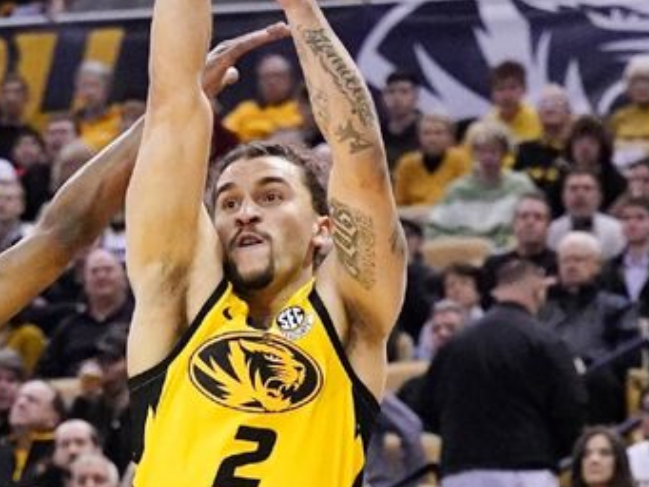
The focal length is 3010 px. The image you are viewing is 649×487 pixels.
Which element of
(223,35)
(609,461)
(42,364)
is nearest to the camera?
(609,461)

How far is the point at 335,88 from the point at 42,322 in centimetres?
922

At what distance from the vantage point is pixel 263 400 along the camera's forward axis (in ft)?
21.0

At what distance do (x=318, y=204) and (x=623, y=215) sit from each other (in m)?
8.18

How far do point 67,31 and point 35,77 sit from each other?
362 millimetres

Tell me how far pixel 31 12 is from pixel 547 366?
327 inches

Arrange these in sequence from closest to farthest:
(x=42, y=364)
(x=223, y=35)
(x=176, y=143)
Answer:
(x=176, y=143) < (x=42, y=364) < (x=223, y=35)

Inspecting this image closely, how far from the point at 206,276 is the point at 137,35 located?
497 inches

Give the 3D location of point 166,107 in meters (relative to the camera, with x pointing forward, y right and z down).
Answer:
(6.54, -0.34, -0.30)

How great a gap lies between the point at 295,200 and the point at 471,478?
6.42 m

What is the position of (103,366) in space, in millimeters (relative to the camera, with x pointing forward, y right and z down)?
(14251, -1047, 582)

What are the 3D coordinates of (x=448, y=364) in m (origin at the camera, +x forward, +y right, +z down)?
(13.10, 0.54, 0.53)

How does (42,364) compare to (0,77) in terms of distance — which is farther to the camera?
(0,77)

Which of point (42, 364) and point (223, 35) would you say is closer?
point (42, 364)

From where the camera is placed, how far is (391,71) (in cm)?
1828

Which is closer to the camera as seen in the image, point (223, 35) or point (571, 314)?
point (571, 314)

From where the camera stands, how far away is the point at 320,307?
21.5 feet

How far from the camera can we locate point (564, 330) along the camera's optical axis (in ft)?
47.1

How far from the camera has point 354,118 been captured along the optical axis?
6.68 m

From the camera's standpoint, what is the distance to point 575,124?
15.9m

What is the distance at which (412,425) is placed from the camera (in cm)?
1363

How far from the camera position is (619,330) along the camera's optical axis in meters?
14.3

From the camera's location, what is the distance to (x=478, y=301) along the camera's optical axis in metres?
14.6
